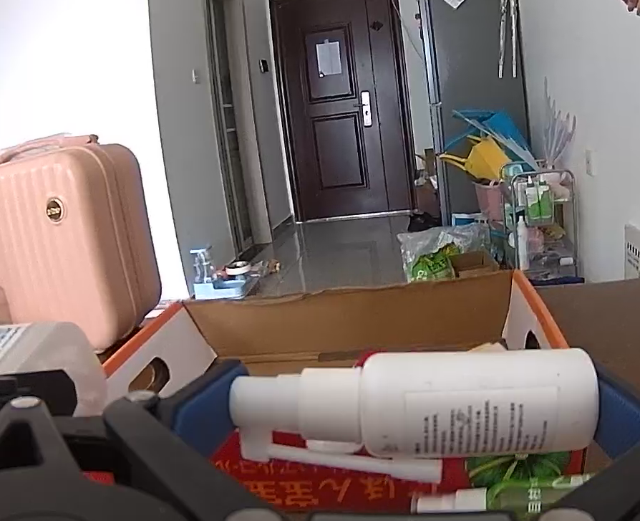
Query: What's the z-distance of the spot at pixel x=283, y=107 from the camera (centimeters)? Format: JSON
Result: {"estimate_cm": 478.0}
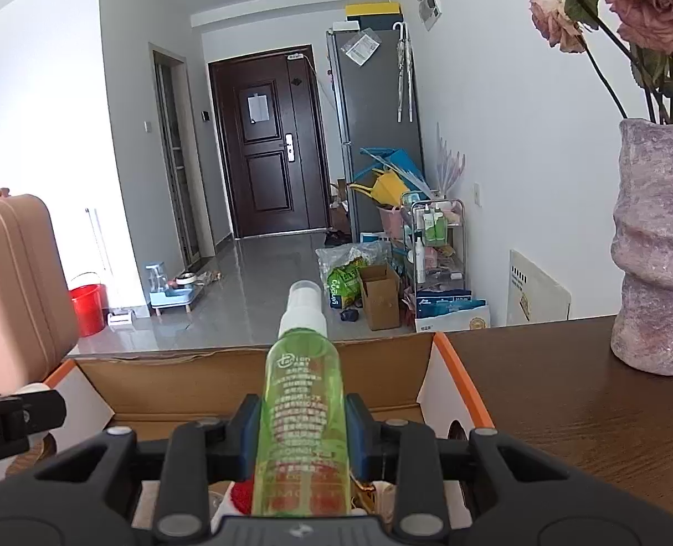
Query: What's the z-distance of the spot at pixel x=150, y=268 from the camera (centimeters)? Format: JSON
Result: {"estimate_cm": 267.6}
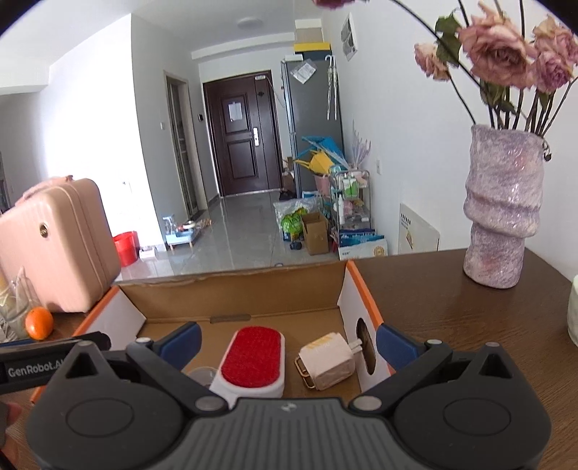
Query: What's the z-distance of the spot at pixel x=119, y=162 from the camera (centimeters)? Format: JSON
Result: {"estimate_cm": 220.1}
